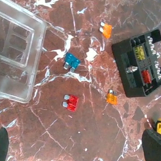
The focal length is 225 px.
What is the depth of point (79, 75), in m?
0.279
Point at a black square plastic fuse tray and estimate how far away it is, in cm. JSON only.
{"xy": [142, 64], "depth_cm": 32.6}
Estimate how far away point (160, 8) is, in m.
0.418
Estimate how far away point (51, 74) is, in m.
0.252
